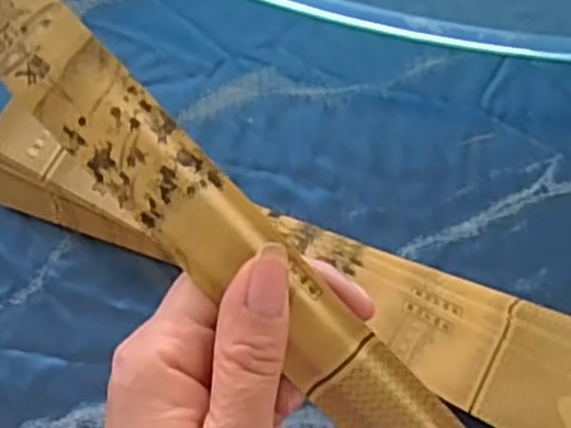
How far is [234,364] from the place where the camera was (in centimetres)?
20.8

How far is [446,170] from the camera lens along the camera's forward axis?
34.6cm

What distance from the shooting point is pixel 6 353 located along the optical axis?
301 mm

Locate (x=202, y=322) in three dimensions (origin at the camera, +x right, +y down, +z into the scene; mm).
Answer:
(-24, 31, 217)

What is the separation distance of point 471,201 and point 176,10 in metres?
0.161

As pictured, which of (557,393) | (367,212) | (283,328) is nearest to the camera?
(283,328)

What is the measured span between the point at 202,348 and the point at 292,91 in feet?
0.549

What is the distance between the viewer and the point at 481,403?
29.9 cm

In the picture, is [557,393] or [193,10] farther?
[193,10]

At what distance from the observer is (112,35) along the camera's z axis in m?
0.347

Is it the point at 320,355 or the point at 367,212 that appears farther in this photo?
the point at 367,212

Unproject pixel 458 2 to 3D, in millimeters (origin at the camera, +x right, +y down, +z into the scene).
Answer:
(80, -100, 370)

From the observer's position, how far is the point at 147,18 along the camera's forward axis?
13.93 inches

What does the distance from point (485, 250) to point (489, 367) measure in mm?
56

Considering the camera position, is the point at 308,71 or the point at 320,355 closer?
the point at 320,355

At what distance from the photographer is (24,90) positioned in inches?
8.66

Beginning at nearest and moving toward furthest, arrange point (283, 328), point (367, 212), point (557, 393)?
1. point (283, 328)
2. point (557, 393)
3. point (367, 212)

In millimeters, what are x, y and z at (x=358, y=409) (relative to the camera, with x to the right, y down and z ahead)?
(20, 56, 221)

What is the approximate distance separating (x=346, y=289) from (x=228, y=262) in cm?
3.5

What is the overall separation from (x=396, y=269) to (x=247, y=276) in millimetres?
116

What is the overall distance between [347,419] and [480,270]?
0.132 meters

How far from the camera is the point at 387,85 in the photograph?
356 millimetres

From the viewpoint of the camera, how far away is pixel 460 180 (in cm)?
34.5
